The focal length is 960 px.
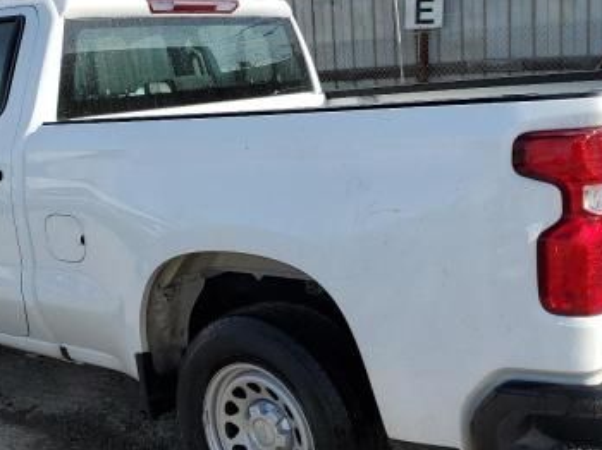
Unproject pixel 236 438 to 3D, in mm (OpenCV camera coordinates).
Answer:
(-232, 768, 3439)

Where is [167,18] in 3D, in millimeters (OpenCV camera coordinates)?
(-641, -995, 4603)

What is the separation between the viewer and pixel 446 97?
4385 millimetres

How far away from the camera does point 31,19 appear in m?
4.12

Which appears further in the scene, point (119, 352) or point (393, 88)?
point (393, 88)

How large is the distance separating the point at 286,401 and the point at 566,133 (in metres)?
1.32

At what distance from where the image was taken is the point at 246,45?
16.5 feet

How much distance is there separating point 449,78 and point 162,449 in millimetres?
9004

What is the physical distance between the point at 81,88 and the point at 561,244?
241cm

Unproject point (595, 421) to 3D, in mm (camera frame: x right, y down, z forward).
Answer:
(777, 520, 2566)

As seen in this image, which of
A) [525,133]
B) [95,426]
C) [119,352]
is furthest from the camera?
[95,426]

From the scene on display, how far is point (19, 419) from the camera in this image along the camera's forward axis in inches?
185

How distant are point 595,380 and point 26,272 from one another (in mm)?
2403

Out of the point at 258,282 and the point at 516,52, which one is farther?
the point at 516,52

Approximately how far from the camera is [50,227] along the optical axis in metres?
3.80

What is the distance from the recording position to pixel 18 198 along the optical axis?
12.9 ft

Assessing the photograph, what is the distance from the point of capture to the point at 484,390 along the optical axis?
2.68m

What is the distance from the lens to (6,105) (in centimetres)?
407

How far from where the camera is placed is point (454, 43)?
40.7ft

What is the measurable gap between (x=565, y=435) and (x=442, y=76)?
1031 centimetres

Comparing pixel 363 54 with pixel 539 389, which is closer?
pixel 539 389

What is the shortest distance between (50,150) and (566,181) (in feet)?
6.91

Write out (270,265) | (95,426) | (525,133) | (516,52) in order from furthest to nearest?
(516,52), (95,426), (270,265), (525,133)
